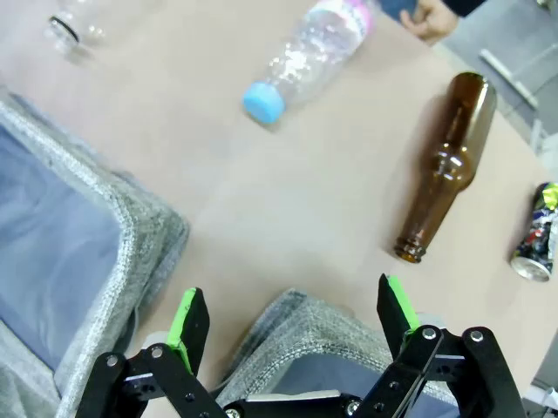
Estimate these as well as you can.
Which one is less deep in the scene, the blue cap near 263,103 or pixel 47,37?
the blue cap near 263,103
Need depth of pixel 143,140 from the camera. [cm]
around 28.3 cm
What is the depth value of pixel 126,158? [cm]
around 28.0 cm
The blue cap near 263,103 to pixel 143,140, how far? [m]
around 0.122 m
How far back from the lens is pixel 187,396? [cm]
around 7.8 cm
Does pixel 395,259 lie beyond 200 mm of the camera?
yes
